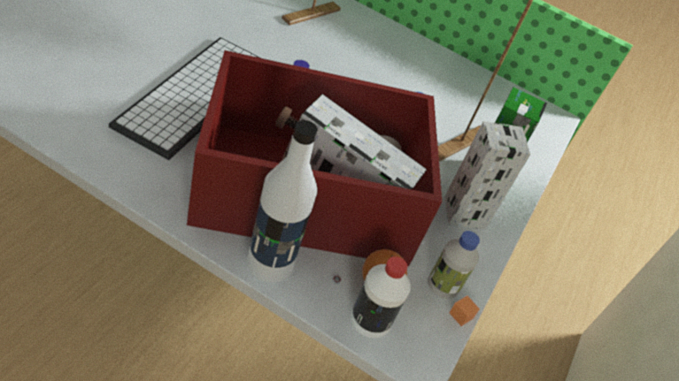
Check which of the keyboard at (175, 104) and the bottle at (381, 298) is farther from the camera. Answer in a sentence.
The keyboard is more distant.

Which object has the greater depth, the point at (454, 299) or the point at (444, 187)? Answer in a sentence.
The more distant is the point at (444, 187).

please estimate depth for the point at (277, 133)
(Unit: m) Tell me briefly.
Roughly 1.30 m.

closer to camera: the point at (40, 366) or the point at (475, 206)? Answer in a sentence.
The point at (475, 206) is closer.

